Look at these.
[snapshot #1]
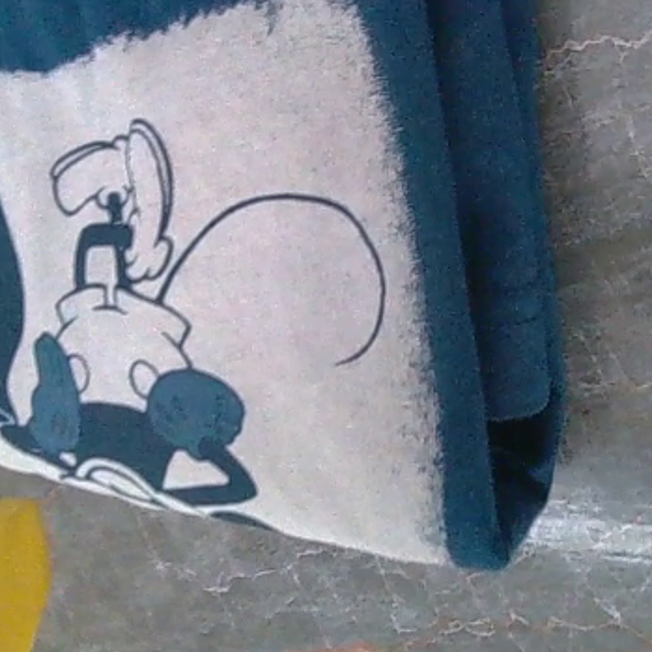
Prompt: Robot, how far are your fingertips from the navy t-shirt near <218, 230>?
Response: around 71 millimeters

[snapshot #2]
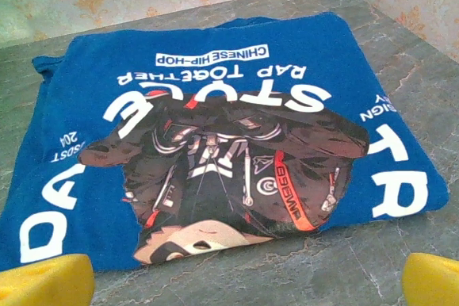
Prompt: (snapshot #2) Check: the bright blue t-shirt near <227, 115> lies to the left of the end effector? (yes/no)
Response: yes

